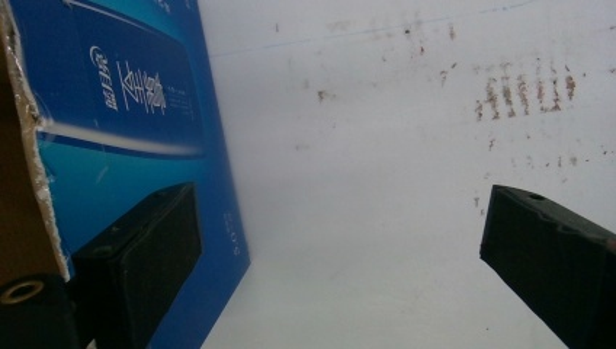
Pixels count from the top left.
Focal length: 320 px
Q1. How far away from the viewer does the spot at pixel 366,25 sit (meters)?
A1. 0.228 m

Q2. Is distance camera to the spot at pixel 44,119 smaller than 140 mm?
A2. yes

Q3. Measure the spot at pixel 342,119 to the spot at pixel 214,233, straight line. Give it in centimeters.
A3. 12.2 cm

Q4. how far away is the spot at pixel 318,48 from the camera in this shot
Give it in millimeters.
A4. 232 mm

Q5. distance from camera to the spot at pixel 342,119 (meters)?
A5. 0.238 m

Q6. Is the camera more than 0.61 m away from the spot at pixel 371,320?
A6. no

